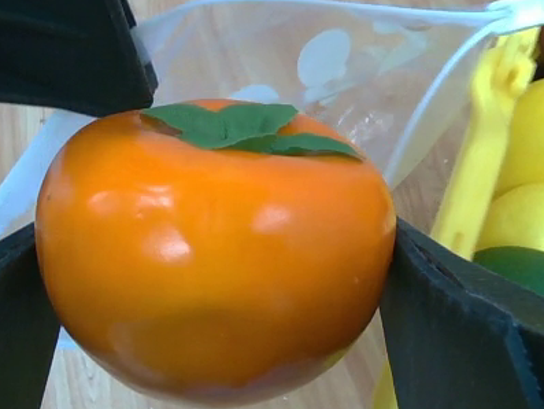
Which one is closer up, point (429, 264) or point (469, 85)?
It looks like point (429, 264) is nearer.

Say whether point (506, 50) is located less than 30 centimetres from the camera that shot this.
yes

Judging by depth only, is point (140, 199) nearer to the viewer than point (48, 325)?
yes

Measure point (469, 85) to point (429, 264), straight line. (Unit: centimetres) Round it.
My estimate is 12 centimetres.

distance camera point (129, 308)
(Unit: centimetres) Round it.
9 centimetres or so.

